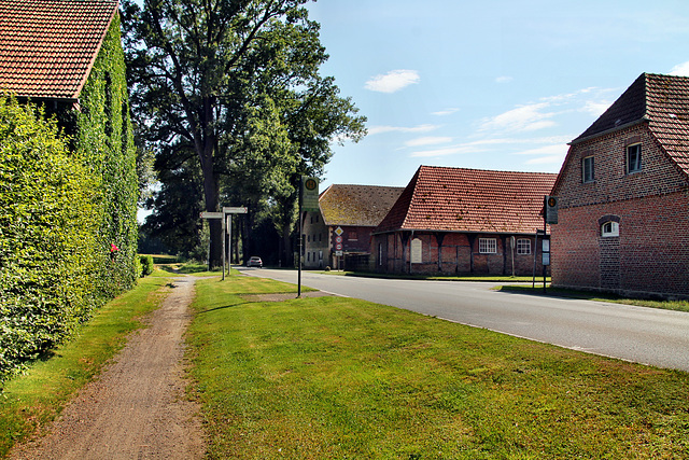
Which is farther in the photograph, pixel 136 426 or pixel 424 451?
pixel 136 426

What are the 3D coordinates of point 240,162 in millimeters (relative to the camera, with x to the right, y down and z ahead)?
(-7082, -4624, 37750)

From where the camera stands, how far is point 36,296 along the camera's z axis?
7.59 meters

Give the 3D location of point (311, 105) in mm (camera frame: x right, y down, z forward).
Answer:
(-2854, -10853, 48125)

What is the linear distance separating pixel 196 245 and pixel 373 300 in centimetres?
5765

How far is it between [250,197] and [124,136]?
16.1 m

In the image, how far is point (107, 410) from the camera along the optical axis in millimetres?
6582

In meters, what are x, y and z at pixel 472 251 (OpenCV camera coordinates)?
(9.12, 1.54, 39.59)

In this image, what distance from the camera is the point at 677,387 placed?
5.44m

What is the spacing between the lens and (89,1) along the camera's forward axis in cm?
2014

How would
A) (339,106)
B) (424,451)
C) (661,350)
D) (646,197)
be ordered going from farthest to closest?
(339,106)
(646,197)
(661,350)
(424,451)

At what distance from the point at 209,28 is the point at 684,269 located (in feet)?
103

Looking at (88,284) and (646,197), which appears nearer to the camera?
(88,284)

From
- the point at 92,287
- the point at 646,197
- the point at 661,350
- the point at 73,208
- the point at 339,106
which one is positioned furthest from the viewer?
the point at 339,106

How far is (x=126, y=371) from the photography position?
8562 millimetres

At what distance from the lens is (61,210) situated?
28.9 ft

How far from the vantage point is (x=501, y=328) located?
10320 mm

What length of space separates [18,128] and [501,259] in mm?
36143

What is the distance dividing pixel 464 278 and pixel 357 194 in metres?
30.9

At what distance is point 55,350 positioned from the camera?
9.21m

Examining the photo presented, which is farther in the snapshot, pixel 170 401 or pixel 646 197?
pixel 646 197

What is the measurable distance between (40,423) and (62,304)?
341 cm

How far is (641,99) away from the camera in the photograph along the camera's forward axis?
22438 mm
